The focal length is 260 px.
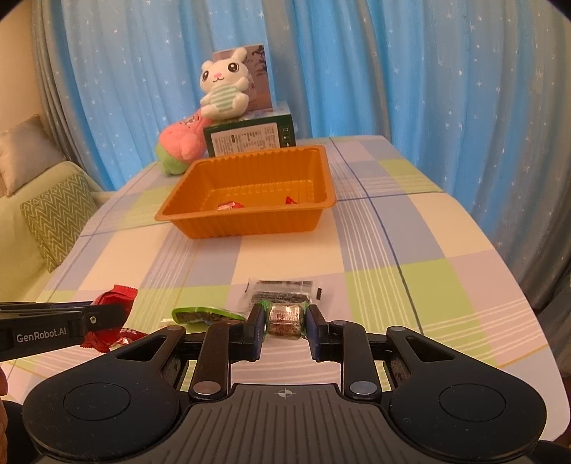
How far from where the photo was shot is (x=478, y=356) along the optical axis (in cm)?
20.5

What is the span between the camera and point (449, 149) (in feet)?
2.35

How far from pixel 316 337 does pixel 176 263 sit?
34.0 centimetres

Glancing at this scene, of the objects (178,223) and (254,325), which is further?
(178,223)

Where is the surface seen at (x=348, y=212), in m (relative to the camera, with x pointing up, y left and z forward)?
(0.058, -0.107, 0.435)

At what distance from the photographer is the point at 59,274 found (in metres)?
0.40

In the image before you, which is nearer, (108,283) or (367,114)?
(108,283)

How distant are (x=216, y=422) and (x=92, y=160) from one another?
1.66 meters

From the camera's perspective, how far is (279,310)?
13.0 centimetres

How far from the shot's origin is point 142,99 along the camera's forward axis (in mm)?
911

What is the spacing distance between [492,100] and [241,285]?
94.1 centimetres

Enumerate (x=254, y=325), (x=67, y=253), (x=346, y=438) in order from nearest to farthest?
(x=346, y=438) < (x=254, y=325) < (x=67, y=253)

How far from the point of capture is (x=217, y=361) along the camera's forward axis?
6.9cm

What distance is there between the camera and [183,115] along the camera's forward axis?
0.90 m

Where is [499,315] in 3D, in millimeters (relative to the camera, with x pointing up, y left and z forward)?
(-81, -253, 232)

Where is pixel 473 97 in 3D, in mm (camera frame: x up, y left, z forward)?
(473, -599, 591)

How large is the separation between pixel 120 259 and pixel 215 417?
1.515 feet

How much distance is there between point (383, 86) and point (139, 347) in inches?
32.65

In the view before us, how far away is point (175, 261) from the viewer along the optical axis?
39.1 cm

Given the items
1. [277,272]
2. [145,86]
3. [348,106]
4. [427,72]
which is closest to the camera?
[277,272]

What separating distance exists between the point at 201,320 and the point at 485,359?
1.009 ft

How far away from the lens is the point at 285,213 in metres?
0.37

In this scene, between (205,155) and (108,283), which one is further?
(205,155)
